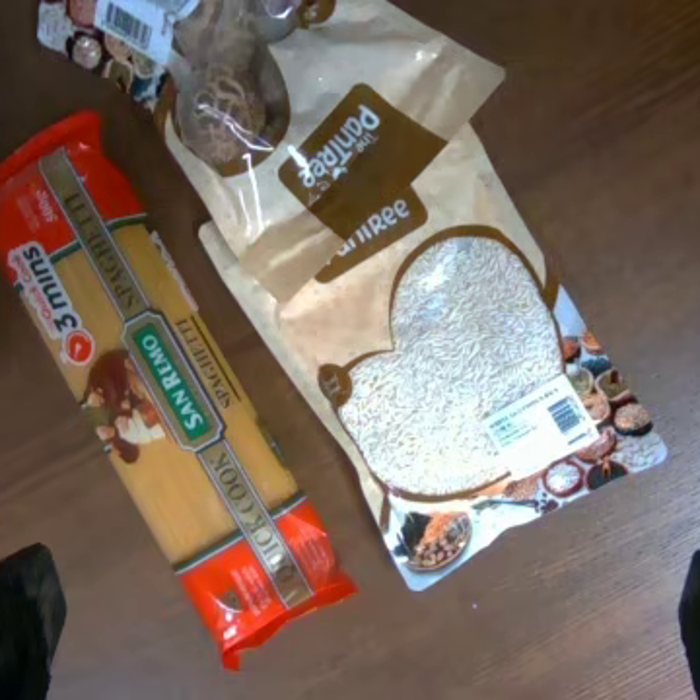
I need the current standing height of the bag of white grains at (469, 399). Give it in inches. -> 0.9
